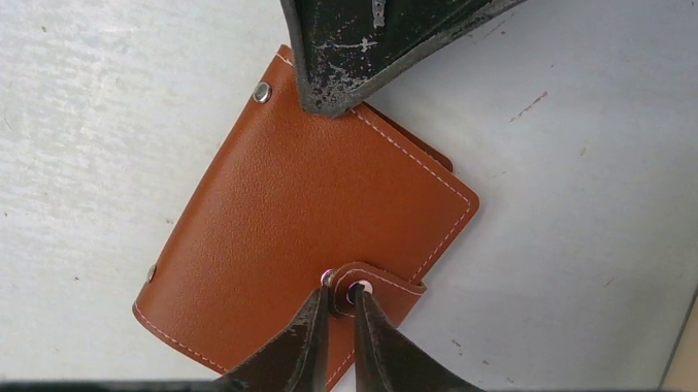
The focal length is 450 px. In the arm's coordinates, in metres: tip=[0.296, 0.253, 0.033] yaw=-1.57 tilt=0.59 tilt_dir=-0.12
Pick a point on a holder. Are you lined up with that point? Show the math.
Holder: pixel (306, 206)
Spot straight below the gripper: (336, 274)
Gap right in the image ≈ -0.010 m
Gap up in the image ≈ 0.030 m
Image right, in the arm's axes = (cos(yaw), sin(yaw)) = (cos(-1.57), sin(-1.57)) = (0.001, -1.000)
Image up, in the arm's axes = (-sin(yaw), cos(yaw)) = (1.000, 0.001)
Move = gap right * image right + gap up * image up = -0.010 * (0.001, -1.000) + 0.030 * (1.000, 0.001) = (0.030, 0.010) m
Target = tip + move = (0.296, 0.253) + (0.030, 0.010) = (0.326, 0.263) m
Distance to move = sqrt(0.030^2 + 0.010^2) = 0.032 m
Lined up (within 0.02 m)? 0.032 >= 0.02, so no
